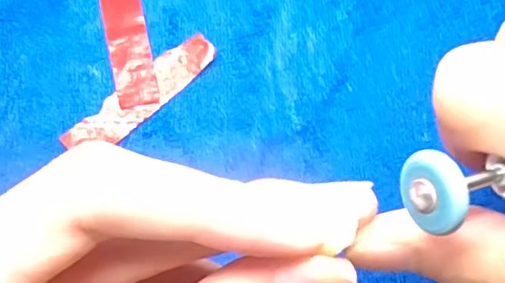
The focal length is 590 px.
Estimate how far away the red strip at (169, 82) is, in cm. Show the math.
Edge pixels: (66, 149), (204, 37)
Real size ≈ 5.9 cm
Size in the image = √((204 − 66)² + (149 − 37)²) = 178 px
Depth = focal length × real size ÷ size in the image = 590 × 5.9 ÷ 178 = 19.6 cm
